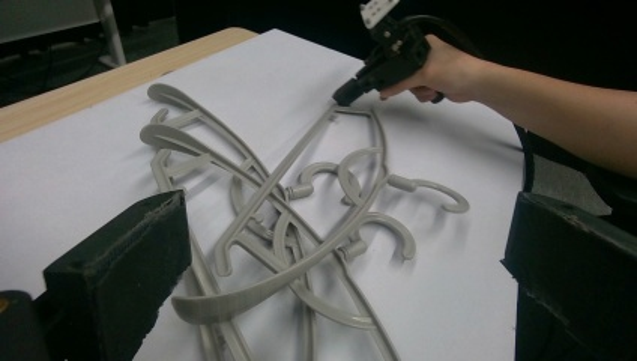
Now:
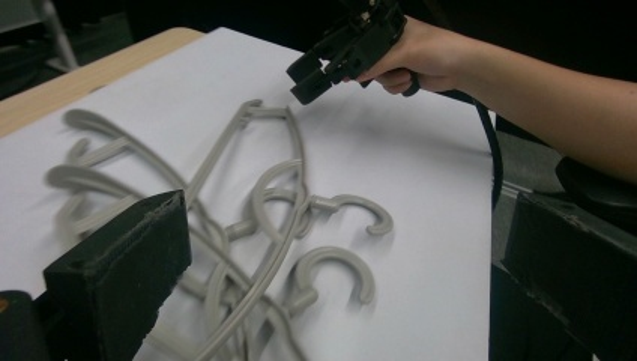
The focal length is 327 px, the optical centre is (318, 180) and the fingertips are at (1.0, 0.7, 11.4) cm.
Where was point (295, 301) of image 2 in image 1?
[349, 249]
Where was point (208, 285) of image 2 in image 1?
[273, 229]
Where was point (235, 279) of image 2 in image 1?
[296, 225]
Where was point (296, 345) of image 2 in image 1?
[351, 281]
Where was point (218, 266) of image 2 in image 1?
[282, 215]
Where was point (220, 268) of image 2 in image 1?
[283, 216]
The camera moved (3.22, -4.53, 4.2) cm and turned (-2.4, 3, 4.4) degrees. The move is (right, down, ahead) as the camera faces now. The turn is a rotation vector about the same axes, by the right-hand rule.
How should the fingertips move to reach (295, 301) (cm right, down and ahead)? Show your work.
Same point in image 1: (349, 249)
Lens distortion: small
With the camera's turn undone = (349, 249) rotated by (2.4, -3, -4.4) degrees = (336, 233)
Parallax in y = 233 - 301 = -68 px
Pixels from centre = 233 - 180 = 53 px
Depth = (focal length * move down - pixels from centre * move ahead) / parallax = (327 * (-4.53) - 53 * 4.2) / (-68) = (-1481.31 - 222.6) / (-68) = -1703.91 / (-68) = 25.1 cm
Right of the camera = (x - centre x) * depth / focal length = (295 - 318) * 25.1 / 327 = -1.8 cm
Down from the camera = (y - centre y) * depth / focal length = (301 - 180) * 25.1 / 327 = 9.3 cm
From the fingertips = (right, down, depth) - fingertips = (-1.8, 9.3, 25.1) - (1.0, 0.7, 11.4) = (-2.8, 8.6, 13.7) cm
Between the fingers? no
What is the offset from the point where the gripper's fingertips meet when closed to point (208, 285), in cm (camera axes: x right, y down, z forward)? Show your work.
Same point in image 1: (273, 229)
Lens distortion: small
With the camera's turn undone = (273, 229) rotated by (2.4, -3, -4.4) degrees = (259, 219)
Parallax in y = 219 - 285 = -66 px
Pixels from centre = 219 - 180 = 39 px
Depth = (focal length * move down - pixels from centre * move ahead) / parallax = (327 * (-4.53) - 39 * 4.2) / (-66) = (-1481.31 - 163.8) / (-66) = -1645.11 / (-66) = 24.9 cm
Right of the camera = (x - centre x) * depth / focal length = (208 - 318) * 24.9 / 327 = -8.4 cm
Down from the camera = (y - centre y) * depth / focal length = (285 - 180) * 24.9 / 327 = 8.0 cm
From the fingertips = (right, down, depth) - fingertips = (-8.4, 8.0, 24.9) - (1.0, 0.7, 11.4) = (-9.4, 7.3, 13.5) cm
Between the fingers? no
